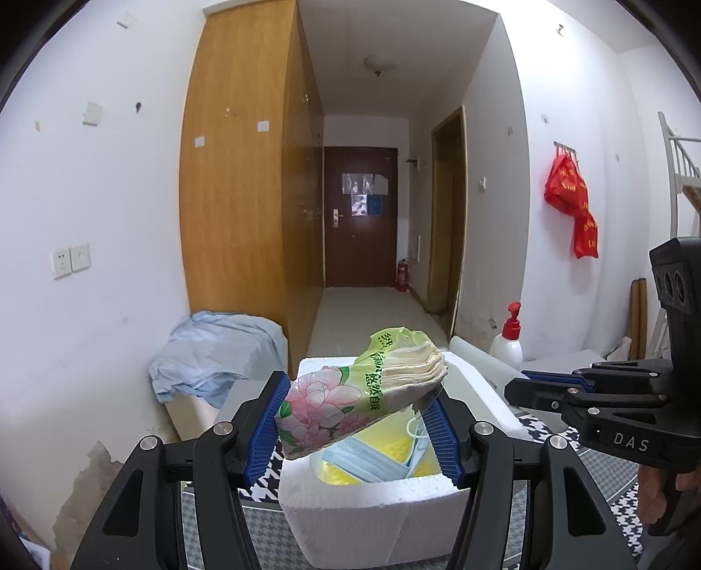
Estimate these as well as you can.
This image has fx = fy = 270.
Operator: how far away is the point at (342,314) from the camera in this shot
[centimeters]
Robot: I'd estimate 294.3 centimeters.
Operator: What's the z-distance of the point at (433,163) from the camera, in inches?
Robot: 96.4 inches from the camera.
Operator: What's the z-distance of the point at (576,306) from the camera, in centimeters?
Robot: About 130.5 centimeters.
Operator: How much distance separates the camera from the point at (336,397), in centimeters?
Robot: It's 9.1 centimeters away.
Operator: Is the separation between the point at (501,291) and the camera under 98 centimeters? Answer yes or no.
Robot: no
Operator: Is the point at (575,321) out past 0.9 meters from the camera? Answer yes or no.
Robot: yes
